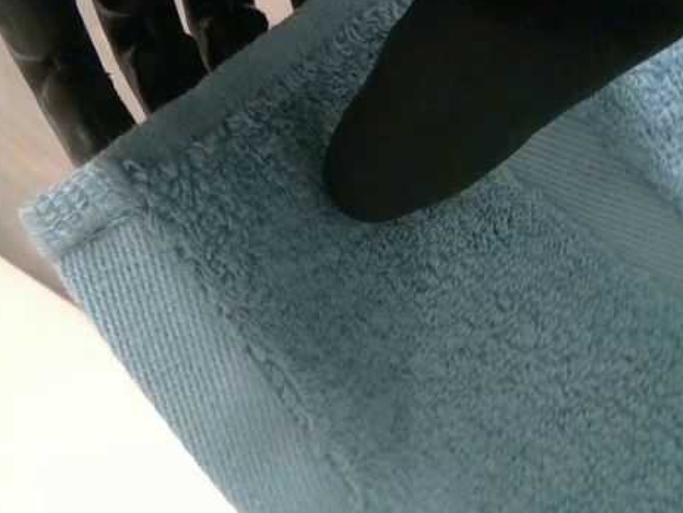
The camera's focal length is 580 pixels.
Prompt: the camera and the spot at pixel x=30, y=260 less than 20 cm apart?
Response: no

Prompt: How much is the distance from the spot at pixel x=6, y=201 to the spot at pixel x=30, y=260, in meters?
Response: It's about 0.067 m.

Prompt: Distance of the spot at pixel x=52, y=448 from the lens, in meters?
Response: The camera is 0.407 m from the spot at pixel x=52, y=448.

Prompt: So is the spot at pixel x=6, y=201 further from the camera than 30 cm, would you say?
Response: yes

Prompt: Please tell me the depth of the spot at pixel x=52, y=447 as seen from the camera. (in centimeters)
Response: 40.9 cm from the camera.

